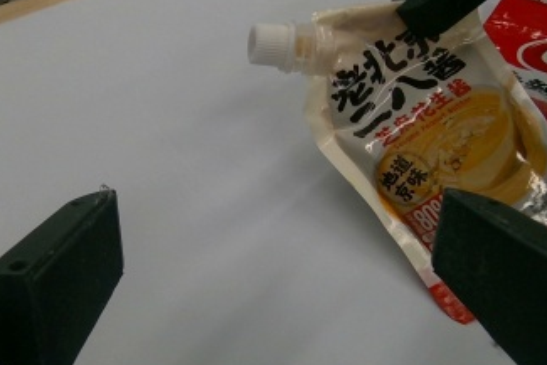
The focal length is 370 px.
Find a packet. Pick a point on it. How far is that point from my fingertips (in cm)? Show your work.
Where the fingertips would meet: at (269, 209), depth: about 11.4 cm
Packet: at (430, 123), depth: about 16.7 cm
Forward = object depth - fingertip depth = 16.7 - 11.4 = 5.3 cm
Right of the fingertips: about 7.9 cm
Down from the fingertips: about -3.6 cm
Total distance = sqrt(forward^2 + right^2 + down^2) = sqrt(5.3^2 + 7.9^2 + (-3.6)^2) = 10.2 cm
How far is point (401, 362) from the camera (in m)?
0.150
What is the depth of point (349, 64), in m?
0.165
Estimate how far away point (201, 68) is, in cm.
28.1
